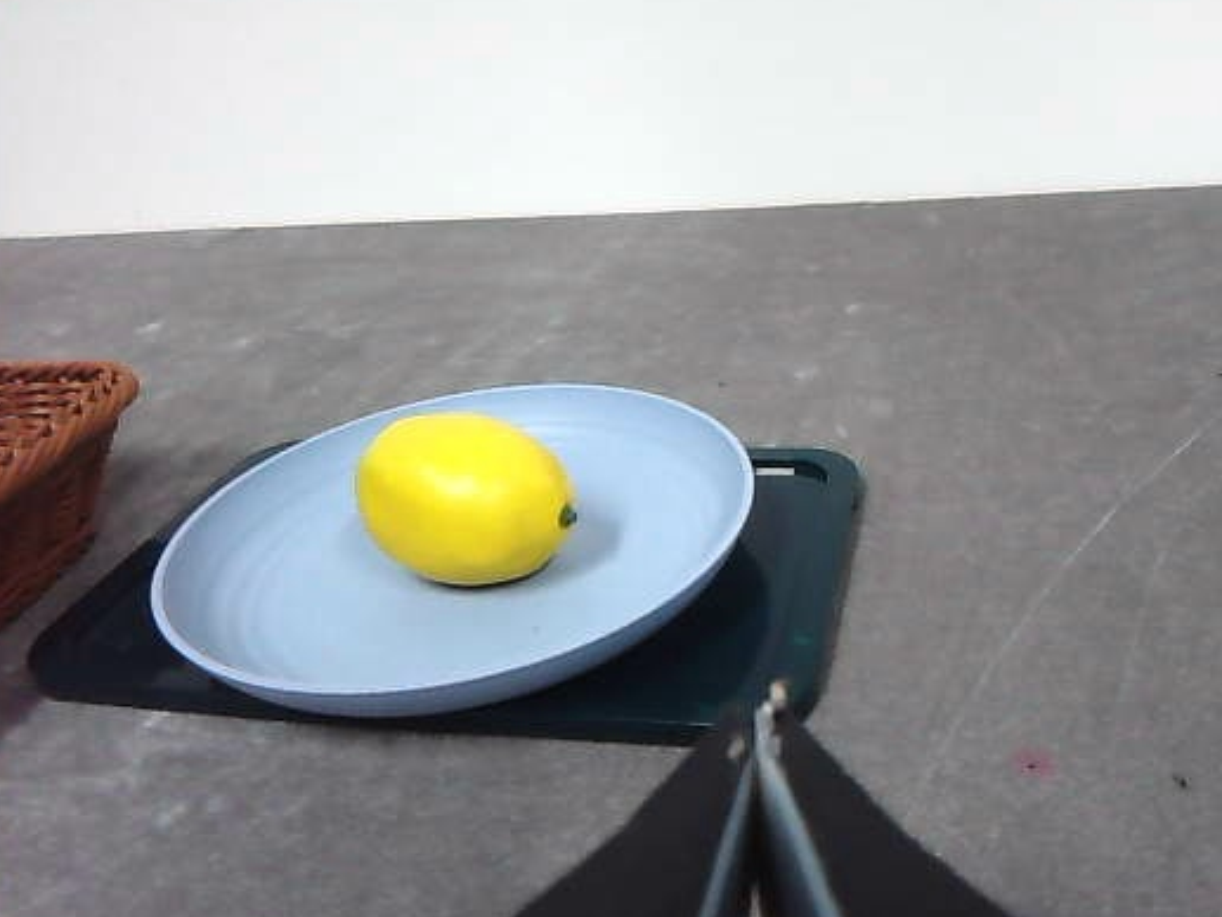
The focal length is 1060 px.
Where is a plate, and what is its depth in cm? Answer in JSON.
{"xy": [277, 596], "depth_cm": 36.9}
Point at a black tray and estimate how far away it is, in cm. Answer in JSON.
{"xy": [762, 625], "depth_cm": 34.1}
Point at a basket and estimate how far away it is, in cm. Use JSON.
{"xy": [31, 483], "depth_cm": 36.7}
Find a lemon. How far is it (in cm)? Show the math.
Position in the image: (466, 497)
Edge pixels: (358, 499), (573, 499)
Apparent span = 573 − 358 = 215 px
Actual span ≈ 7.1 cm
Depth = focal length × actual span / apparent span = 1060 × 7.1 / 215 = 35.0 cm
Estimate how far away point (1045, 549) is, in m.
0.37
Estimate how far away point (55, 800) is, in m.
0.31
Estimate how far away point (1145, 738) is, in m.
0.29
